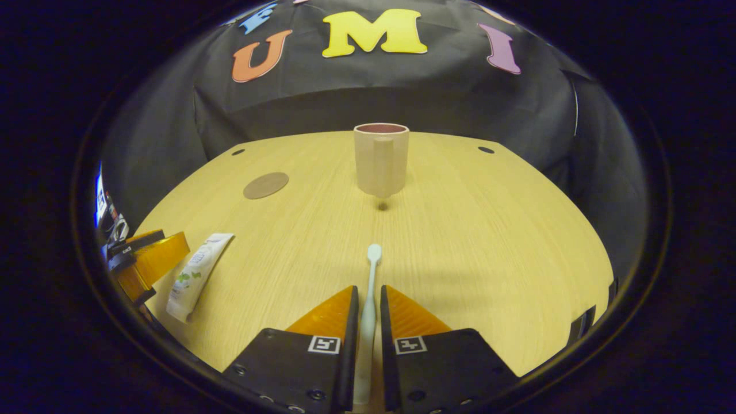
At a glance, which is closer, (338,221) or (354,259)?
(354,259)

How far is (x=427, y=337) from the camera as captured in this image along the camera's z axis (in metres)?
0.063

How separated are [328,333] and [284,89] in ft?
2.472

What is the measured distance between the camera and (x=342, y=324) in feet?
0.283

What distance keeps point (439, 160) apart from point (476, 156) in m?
0.138

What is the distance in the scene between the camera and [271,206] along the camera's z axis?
248 millimetres

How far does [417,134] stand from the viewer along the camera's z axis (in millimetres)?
542

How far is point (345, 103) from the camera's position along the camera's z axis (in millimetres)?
512

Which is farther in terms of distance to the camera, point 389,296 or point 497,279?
point 497,279

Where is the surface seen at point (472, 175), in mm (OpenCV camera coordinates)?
(199, -81, 311)

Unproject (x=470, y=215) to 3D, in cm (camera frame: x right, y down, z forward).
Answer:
(13.4, 0.5, 22.2)

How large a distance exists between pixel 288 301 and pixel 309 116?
2.129 ft

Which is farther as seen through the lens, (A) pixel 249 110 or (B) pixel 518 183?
(A) pixel 249 110

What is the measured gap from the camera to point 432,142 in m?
0.474

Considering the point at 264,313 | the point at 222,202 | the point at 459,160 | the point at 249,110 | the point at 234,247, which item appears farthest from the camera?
the point at 249,110

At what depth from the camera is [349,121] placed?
0.563 m

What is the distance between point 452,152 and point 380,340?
0.466m

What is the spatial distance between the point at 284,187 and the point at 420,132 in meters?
0.489

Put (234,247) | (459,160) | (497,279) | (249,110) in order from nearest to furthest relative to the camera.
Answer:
(497,279), (234,247), (459,160), (249,110)

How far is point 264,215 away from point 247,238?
0.158ft

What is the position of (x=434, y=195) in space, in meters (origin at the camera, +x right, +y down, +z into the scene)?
(0.094, -0.029, 0.260)

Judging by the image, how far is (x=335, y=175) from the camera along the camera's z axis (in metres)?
0.313

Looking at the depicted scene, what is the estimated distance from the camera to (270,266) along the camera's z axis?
0.543 ft
